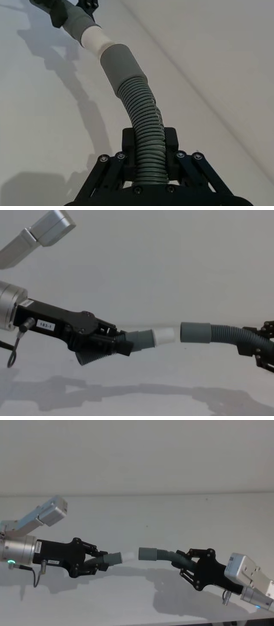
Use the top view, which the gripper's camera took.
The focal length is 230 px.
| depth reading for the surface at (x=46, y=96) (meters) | 0.290 |
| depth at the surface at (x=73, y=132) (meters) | 0.271 |
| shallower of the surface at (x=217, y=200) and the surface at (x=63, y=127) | surface at (x=217, y=200) |
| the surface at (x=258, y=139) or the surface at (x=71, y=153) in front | surface at (x=71, y=153) |
